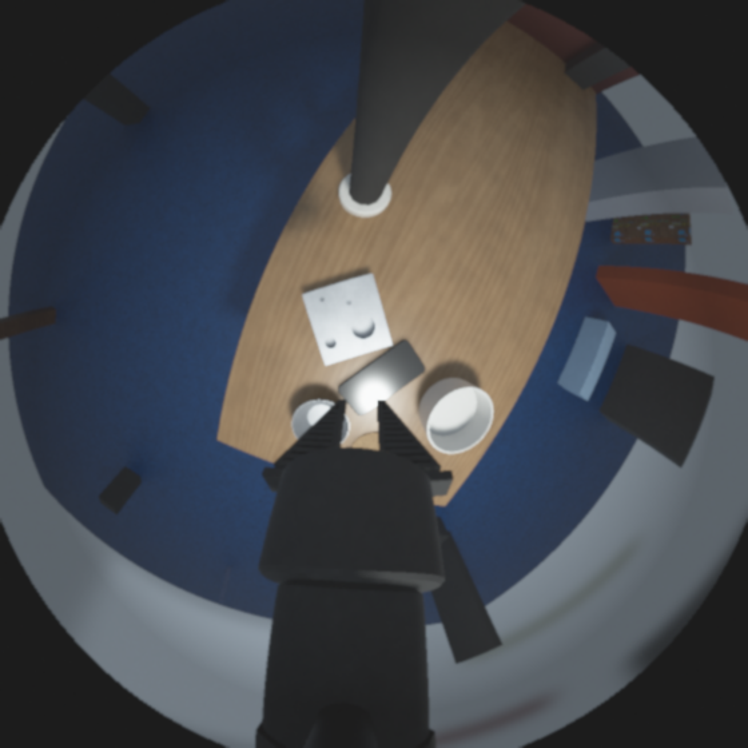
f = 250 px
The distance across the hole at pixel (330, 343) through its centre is 19 mm.
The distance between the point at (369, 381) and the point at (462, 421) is 231 mm.
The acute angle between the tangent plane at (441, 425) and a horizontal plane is 0 deg.
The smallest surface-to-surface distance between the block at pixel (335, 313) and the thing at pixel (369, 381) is 9 mm.
